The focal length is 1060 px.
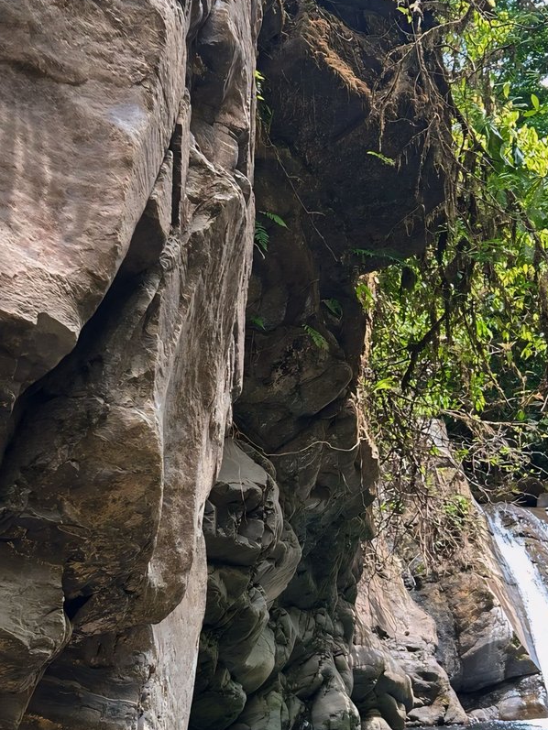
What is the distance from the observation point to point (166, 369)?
3331mm

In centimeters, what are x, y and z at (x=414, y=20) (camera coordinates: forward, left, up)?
(708, -92, 223)

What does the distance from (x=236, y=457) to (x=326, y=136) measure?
2552mm

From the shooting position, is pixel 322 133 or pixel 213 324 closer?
pixel 213 324

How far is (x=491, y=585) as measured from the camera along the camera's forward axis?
17.2 metres

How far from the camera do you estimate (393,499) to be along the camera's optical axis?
987cm

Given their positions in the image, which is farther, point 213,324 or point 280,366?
point 280,366

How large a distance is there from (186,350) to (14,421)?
0.91 metres

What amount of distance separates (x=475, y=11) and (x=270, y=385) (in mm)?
3133

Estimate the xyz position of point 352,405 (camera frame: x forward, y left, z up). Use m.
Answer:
(9.15, -0.68, -0.36)

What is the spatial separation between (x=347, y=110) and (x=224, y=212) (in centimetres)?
355

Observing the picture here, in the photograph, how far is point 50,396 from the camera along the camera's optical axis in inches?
119

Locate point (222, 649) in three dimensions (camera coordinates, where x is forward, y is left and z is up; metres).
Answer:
(9.39, 0.47, -2.57)

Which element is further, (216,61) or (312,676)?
(312,676)

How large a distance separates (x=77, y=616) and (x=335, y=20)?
4870 millimetres

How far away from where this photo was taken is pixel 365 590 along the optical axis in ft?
50.0

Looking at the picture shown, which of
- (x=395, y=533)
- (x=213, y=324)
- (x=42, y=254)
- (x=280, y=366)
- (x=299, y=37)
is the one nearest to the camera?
(x=42, y=254)

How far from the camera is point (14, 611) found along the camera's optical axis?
3005 millimetres

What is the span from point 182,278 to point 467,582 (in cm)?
1447

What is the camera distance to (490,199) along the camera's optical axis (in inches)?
283

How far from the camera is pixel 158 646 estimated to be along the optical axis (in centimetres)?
396

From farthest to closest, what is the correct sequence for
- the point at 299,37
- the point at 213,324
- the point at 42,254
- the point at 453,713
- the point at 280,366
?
the point at 453,713 > the point at 280,366 > the point at 299,37 > the point at 213,324 > the point at 42,254

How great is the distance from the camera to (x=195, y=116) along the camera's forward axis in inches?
159
